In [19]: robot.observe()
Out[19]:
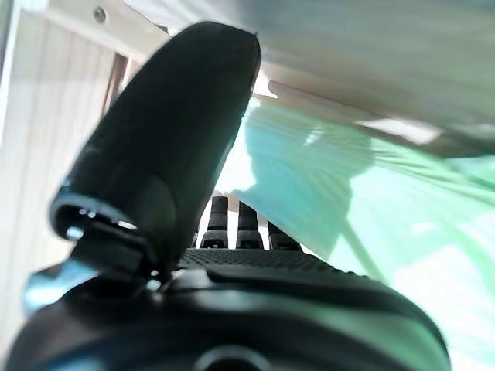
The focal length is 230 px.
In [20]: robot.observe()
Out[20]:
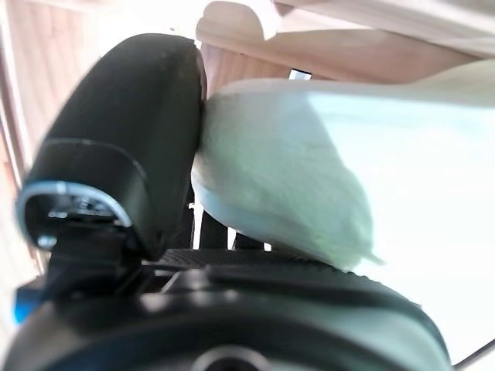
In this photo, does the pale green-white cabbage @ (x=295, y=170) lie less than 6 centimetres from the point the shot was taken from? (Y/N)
N.
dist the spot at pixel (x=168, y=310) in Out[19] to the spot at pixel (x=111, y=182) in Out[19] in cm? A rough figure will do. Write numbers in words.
Three centimetres.
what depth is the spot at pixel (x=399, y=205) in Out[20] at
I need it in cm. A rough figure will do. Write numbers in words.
Nine centimetres.
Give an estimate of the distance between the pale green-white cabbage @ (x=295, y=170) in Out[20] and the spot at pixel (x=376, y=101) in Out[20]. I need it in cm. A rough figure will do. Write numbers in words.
Four centimetres.
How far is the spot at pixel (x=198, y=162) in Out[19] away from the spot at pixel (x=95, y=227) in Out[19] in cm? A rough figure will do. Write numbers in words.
Three centimetres.
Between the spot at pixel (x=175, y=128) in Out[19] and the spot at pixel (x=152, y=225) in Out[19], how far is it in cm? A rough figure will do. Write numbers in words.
Three centimetres.
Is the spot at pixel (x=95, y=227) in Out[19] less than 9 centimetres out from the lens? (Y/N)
Y.
